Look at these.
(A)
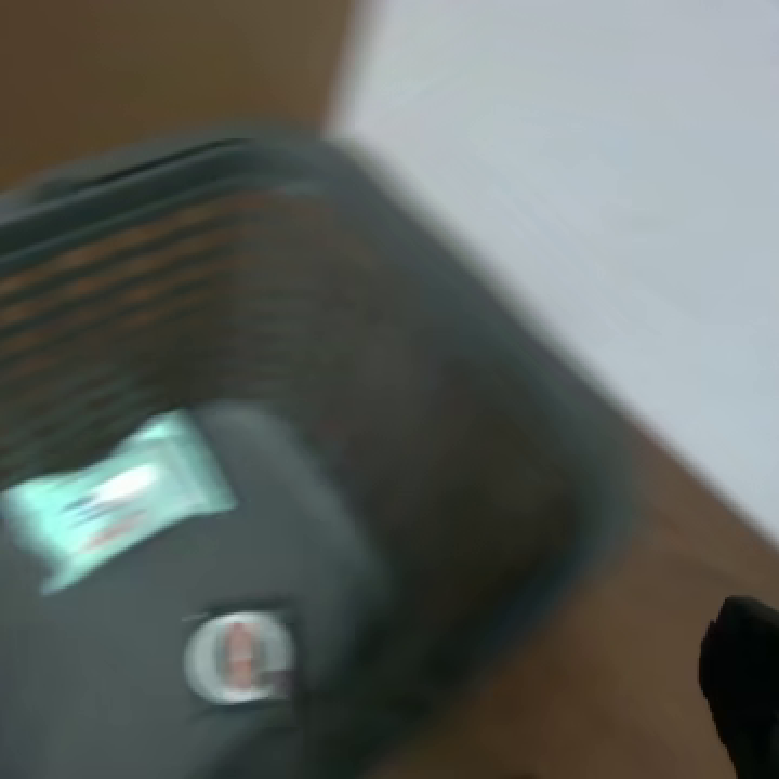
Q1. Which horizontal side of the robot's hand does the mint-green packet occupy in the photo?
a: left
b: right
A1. a

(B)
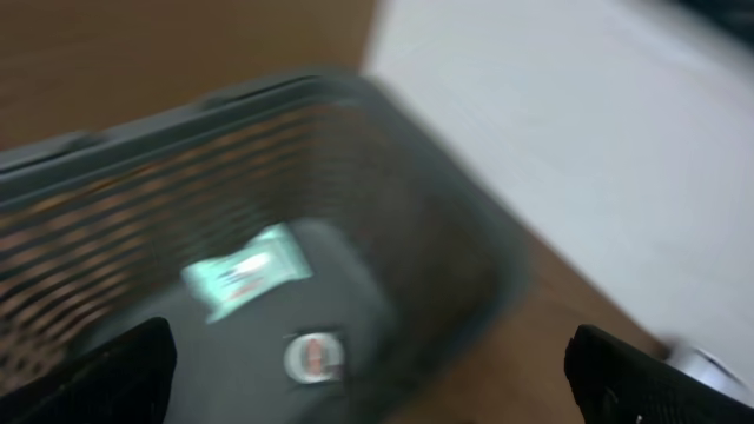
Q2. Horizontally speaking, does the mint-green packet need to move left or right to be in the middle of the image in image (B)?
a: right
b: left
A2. a

